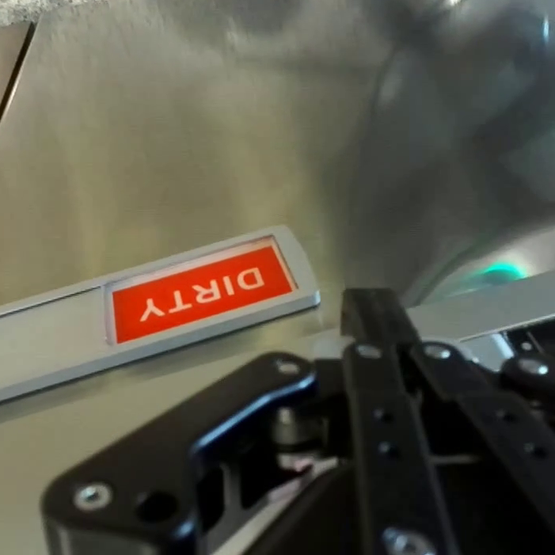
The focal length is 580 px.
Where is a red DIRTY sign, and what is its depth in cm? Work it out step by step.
Pixel: (160, 304)
Endpoints: (113, 318), (284, 267)
Size in the image = √((284 − 113)² + (318 − 267)²) = 178 px
Physical size ≈ 7.4 cm
Depth = focal length × physical size / size in the image = 580 × 7.4 / 178 = 24.1 cm
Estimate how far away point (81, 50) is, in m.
0.538
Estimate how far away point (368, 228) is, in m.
0.266
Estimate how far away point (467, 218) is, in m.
0.261
